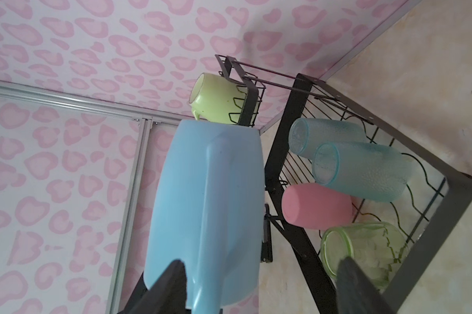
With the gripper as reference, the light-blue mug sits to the left.
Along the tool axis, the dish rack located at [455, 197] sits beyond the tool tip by 15 cm.
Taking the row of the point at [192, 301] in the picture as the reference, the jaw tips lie above it.
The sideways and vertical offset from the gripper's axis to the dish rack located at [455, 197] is 21 cm to the right and 11 cm down.
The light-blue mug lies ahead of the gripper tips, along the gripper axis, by 4 cm.
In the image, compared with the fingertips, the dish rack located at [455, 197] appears higher.
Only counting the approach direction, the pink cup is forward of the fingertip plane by 27 cm.
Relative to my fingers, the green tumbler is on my right.
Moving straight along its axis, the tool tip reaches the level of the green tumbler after 17 cm.
